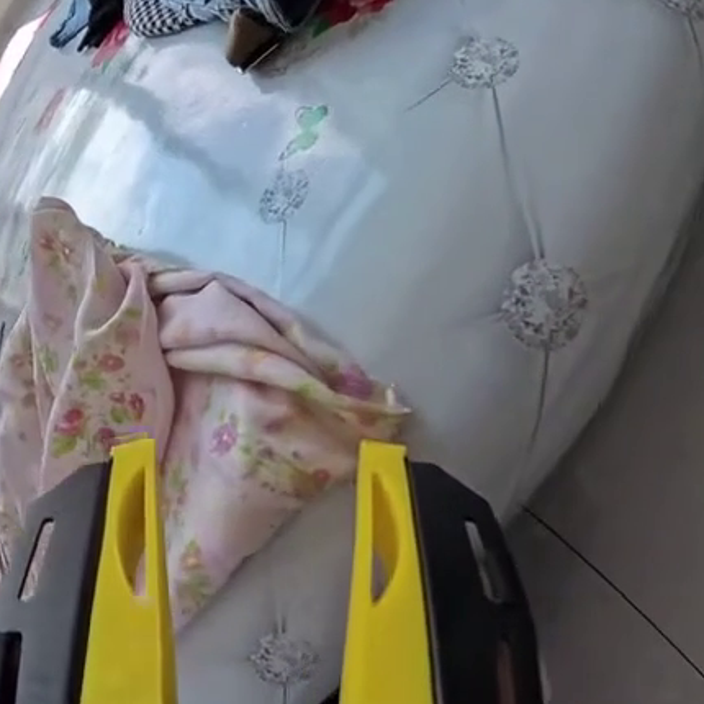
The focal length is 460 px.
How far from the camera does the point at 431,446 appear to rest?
22.4 centimetres

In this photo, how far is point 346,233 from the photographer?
0.273 meters

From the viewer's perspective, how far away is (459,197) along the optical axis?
24.3 cm

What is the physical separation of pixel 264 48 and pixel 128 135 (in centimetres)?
22.2

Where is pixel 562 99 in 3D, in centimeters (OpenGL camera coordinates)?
(11.8, 13.8, -22.9)

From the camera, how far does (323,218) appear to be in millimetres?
285

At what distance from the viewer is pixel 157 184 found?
1.338 feet

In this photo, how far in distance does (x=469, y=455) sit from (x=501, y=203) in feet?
0.413

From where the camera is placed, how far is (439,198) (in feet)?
0.815

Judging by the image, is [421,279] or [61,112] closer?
[421,279]

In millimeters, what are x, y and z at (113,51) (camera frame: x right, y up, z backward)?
(-333, 500, -601)

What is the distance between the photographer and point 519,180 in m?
0.232

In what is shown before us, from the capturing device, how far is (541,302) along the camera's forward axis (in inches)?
8.75

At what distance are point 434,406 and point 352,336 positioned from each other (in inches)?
2.29

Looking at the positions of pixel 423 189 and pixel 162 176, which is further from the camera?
pixel 162 176

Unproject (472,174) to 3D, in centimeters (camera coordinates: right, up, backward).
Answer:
(6.6, 9.4, -24.3)

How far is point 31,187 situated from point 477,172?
0.739 meters

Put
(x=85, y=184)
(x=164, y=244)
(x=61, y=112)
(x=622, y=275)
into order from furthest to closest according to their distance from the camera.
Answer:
1. (x=61, y=112)
2. (x=85, y=184)
3. (x=164, y=244)
4. (x=622, y=275)

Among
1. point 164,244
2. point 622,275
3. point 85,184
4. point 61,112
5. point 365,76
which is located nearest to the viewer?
point 622,275

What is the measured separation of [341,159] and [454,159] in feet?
0.250

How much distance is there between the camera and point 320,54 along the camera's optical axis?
332 mm

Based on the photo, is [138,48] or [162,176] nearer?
[162,176]

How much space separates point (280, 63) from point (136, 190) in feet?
0.627
